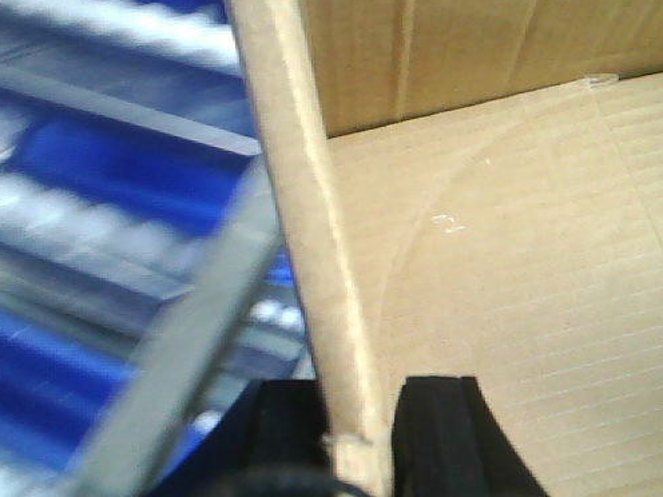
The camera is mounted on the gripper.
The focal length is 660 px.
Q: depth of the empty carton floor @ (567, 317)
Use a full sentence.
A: The empty carton floor @ (567, 317) sits 11.2 inches from the camera.
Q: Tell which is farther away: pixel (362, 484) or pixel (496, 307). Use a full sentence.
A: Of the pair pixel (362, 484) and pixel (496, 307), the one farther out is pixel (496, 307).
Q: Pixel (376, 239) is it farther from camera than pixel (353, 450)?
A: Yep.
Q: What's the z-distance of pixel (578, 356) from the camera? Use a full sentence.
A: The camera depth at pixel (578, 356) is 11.0 inches.
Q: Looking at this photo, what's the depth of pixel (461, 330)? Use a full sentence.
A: Pixel (461, 330) is at a depth of 11.0 inches.
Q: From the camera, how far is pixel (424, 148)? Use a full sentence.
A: In this image, the depth of pixel (424, 148) is roughly 12.2 inches.
